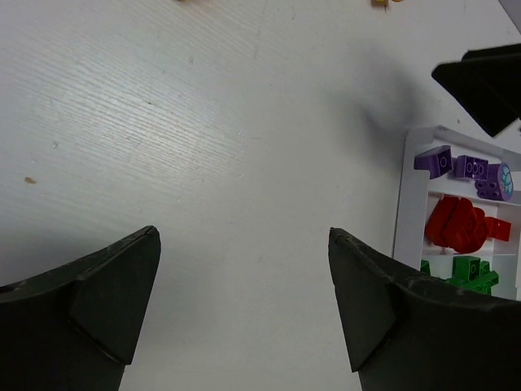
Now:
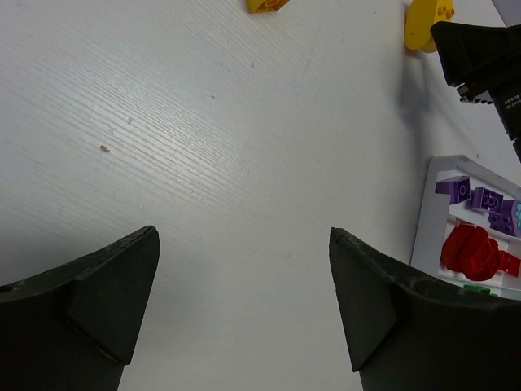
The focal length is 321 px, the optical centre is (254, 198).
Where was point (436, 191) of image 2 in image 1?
[415, 167]
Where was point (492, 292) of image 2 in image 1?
[482, 260]
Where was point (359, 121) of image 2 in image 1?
[323, 104]
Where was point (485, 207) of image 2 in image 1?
[469, 175]
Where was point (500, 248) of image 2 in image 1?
[488, 215]
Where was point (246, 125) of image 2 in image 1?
[193, 129]
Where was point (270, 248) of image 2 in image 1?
[238, 255]
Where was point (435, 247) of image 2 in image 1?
[418, 226]
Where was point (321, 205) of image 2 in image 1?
[290, 201]
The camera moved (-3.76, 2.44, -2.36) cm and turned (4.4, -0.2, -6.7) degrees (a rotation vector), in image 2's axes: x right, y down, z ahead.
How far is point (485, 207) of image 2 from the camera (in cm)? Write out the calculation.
In image 1: (469, 175)
Lens distortion: small
With the camera's turn undone = (469, 175) rotated by (-4.4, 0.2, 6.7) degrees = (471, 225)
Shift in y = 225 - 207 = 18 px
Pixels from centre = 225 - 198 = 27 px
Depth = (focal length · move down - pixels from centre · move ahead) / shift = (321 · 2.44 - 27 · (-2.36)) / 18 = (783.24 - (-63.72)) / 18 = 846.96 / 18 = 47.1 cm
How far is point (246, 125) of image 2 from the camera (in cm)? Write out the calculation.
In image 1: (193, 129)
Lens distortion: small
With the camera's turn undone = (193, 129) rotated by (-4.4, 0.2, 6.7) degrees = (202, 148)
Shift in x = 202 - 246 = -44 px
Pixels from centre = 202 - 254 = -52 px
Depth = (focal length · move right - pixels from centre · move ahead) / shift = (321 · (-3.76) - (-52) · (-2.36)) / (-44) = (-1206.96 - 122.72) / (-44) = -1329.68 / (-44) = 30.2 cm
